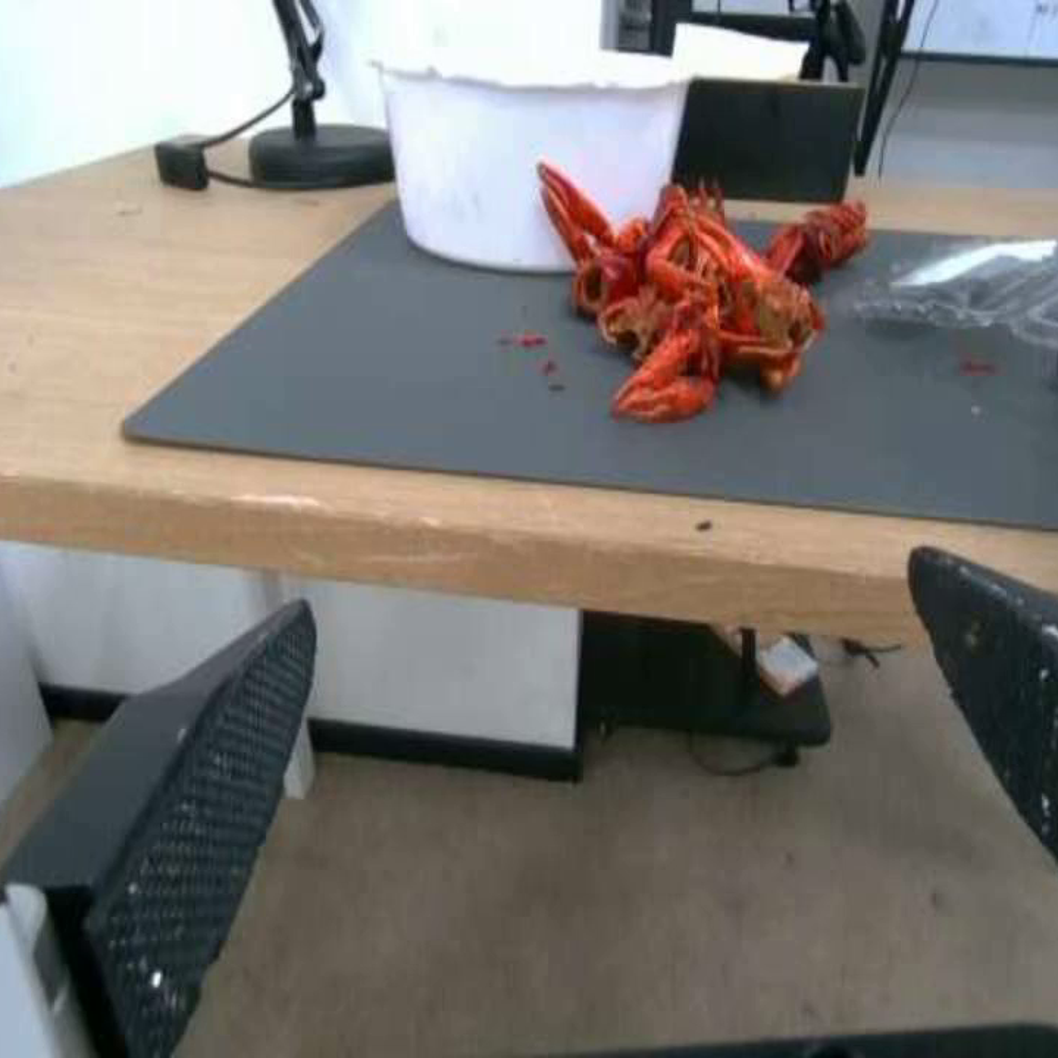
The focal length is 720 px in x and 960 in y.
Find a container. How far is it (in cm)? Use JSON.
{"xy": [472, 119], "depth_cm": 41.8}
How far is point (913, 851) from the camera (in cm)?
111.7
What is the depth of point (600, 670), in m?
1.300
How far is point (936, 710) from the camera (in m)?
1.356
